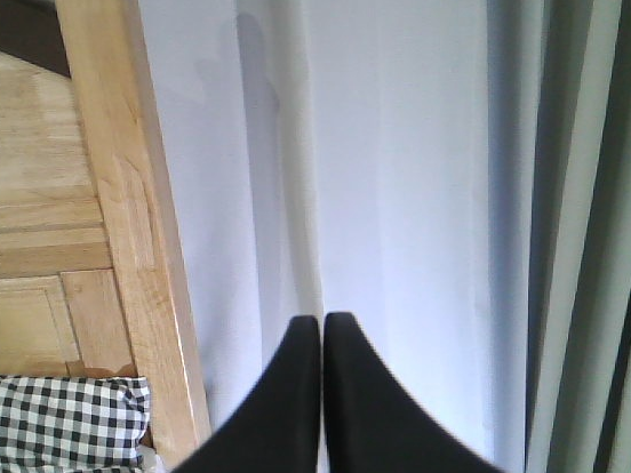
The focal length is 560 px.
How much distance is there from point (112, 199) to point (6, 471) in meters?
0.326

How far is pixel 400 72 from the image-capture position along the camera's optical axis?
68.7 cm

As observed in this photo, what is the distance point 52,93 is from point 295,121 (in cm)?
26.0

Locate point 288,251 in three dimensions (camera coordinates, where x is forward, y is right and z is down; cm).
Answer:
(76.1, -3.5, 2.1)

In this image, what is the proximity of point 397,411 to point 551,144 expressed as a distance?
0.818 m

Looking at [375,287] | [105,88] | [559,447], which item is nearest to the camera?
[105,88]

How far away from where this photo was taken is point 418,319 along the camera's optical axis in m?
0.785

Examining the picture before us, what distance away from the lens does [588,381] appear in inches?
37.83

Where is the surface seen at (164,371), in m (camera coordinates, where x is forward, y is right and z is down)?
(0.703, -0.183, 0.164)

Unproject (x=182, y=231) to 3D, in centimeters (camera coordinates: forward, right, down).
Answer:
(77.1, -18.0, -0.7)

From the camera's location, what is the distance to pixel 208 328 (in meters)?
0.803

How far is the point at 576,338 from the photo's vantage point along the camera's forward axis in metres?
0.963

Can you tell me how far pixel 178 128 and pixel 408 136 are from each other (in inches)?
11.63

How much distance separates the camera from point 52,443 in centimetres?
67.3

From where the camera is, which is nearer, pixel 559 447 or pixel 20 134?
pixel 20 134

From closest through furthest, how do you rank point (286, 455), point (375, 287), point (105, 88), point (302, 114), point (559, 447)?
point (286, 455)
point (105, 88)
point (302, 114)
point (375, 287)
point (559, 447)

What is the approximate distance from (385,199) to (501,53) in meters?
0.245

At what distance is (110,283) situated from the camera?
2.194 feet

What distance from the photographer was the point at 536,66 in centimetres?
72.9

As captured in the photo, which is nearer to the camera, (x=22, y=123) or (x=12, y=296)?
(x=22, y=123)

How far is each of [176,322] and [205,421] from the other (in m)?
0.176

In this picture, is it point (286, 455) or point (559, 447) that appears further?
point (559, 447)

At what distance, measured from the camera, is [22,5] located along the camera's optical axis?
1.797 feet
